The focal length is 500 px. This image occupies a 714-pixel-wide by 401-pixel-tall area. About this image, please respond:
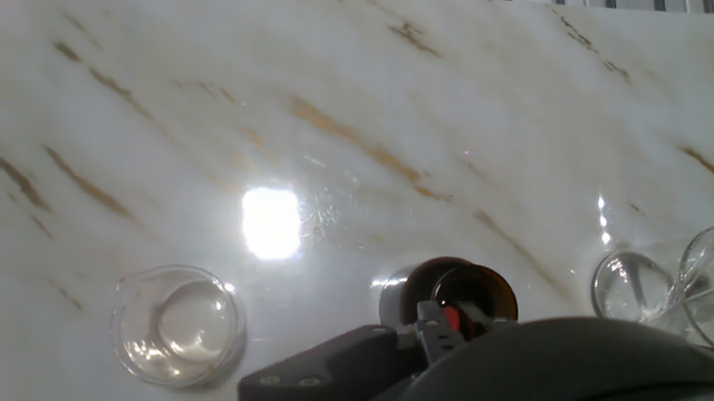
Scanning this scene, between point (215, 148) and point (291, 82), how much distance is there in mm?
70

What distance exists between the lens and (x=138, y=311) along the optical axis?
31.1 cm

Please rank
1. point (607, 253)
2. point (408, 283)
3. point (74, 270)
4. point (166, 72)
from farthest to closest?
1. point (607, 253)
2. point (166, 72)
3. point (74, 270)
4. point (408, 283)

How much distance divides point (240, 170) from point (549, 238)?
8.70 inches

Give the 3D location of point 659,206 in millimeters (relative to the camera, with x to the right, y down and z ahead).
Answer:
(220, 3, 378)

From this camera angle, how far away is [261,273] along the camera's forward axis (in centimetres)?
32.7

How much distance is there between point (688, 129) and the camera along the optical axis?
0.394m

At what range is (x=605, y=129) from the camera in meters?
0.383

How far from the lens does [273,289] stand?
1.069 feet

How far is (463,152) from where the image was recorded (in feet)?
1.191

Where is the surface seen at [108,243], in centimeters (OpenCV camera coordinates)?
(-15.9, 2.5, 31.6)

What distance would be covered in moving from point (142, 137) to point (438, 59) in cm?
21.5

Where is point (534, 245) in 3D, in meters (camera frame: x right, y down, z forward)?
(0.121, 0.030, 0.358)

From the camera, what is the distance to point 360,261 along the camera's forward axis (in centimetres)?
33.7

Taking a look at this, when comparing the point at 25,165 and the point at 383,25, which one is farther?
the point at 383,25

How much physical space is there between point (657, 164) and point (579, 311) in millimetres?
131

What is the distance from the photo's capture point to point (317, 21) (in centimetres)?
36.6

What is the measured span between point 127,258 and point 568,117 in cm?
32.4

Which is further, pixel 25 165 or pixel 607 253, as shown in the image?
pixel 607 253

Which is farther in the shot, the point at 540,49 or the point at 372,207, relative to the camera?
the point at 540,49

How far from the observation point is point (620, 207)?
1.224ft

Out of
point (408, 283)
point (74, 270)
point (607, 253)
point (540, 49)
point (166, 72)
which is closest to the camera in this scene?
point (408, 283)

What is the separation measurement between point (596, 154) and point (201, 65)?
29.2 centimetres
